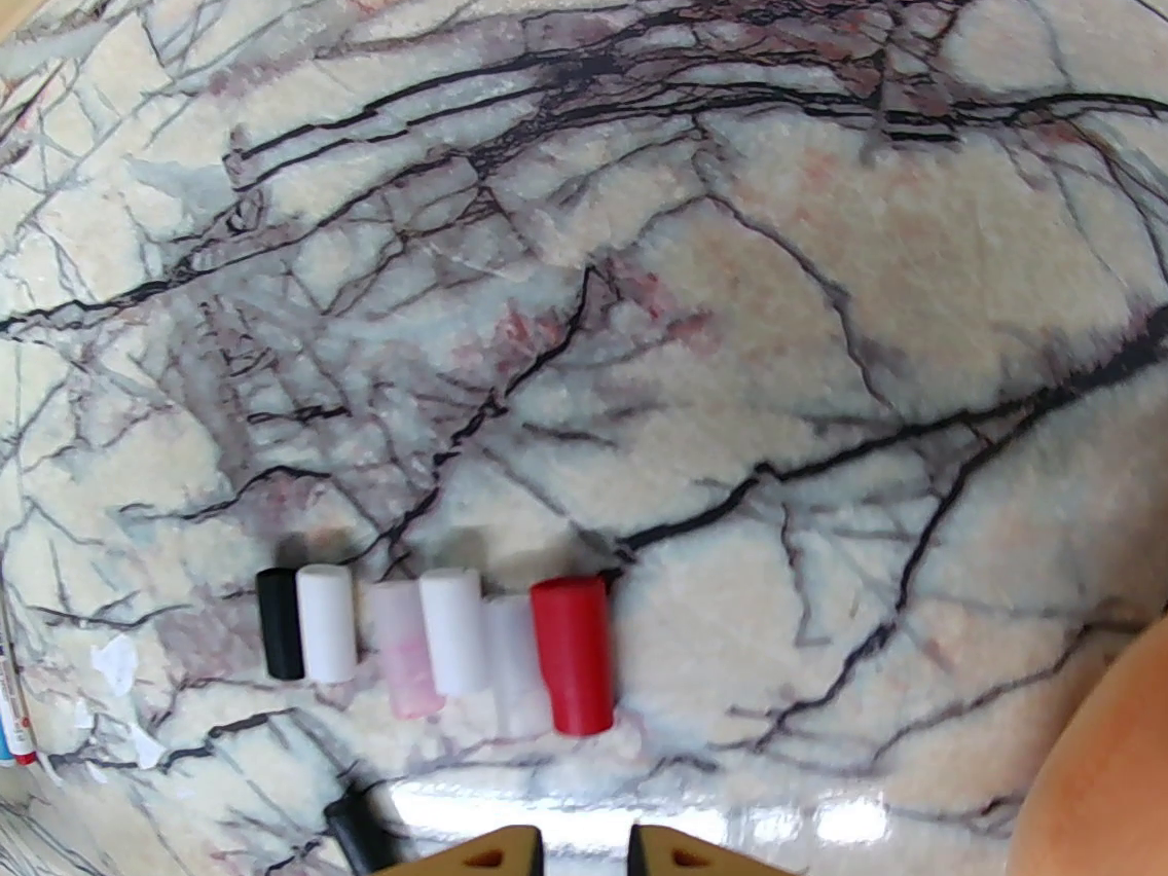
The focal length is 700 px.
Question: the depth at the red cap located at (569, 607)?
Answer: Roughly 6.2 inches.

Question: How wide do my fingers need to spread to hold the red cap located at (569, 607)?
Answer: Probably around 0.7 inches.

